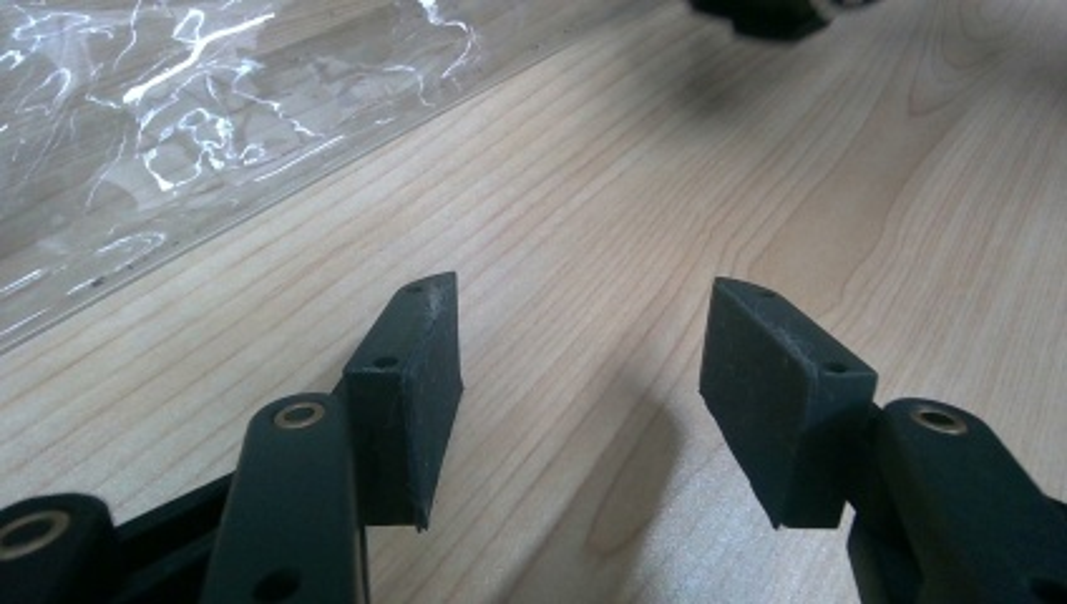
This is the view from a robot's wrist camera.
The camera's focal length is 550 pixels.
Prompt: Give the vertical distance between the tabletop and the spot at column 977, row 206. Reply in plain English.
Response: Its height is 0.0 cm.

